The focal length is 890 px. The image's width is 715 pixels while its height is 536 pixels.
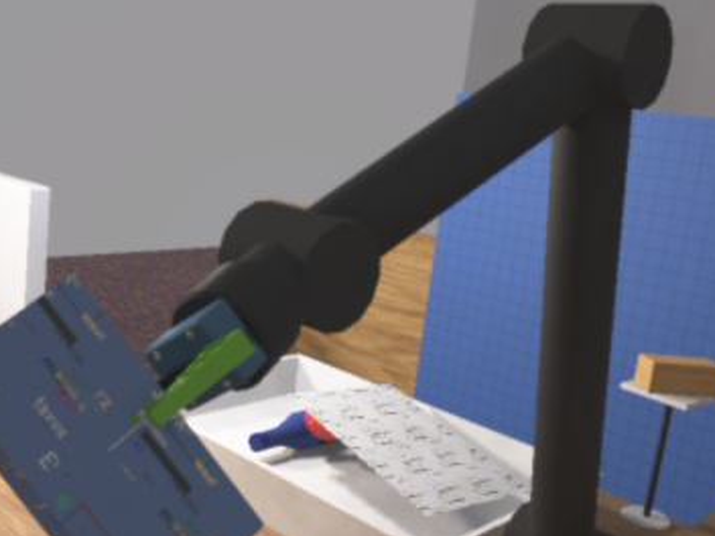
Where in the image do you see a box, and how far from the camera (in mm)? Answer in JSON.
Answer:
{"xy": [98, 457], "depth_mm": 450}

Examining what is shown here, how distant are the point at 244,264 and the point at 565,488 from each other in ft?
1.464

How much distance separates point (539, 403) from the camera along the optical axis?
0.865 meters

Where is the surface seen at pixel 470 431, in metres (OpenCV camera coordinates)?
(0.174, 0.254, 1.397)

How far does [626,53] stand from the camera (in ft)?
2.321

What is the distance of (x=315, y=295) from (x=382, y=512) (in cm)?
67.5

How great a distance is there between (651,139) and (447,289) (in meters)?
0.538

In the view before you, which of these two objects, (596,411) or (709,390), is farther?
(709,390)

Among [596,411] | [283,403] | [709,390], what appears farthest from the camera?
[283,403]

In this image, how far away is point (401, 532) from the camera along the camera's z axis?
1.165 meters

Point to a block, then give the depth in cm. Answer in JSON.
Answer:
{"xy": [679, 376], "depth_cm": 124.5}

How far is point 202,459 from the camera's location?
0.484 meters

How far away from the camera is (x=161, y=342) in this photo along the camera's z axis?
546mm

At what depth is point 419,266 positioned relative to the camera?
253.8 centimetres

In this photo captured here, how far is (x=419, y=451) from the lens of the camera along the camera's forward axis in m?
1.248

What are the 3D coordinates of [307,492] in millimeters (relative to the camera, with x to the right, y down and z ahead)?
(-61, 275, 1084)

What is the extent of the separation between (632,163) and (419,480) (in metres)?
0.833

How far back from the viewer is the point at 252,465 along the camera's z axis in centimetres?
114.7

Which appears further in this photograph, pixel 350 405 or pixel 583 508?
pixel 350 405
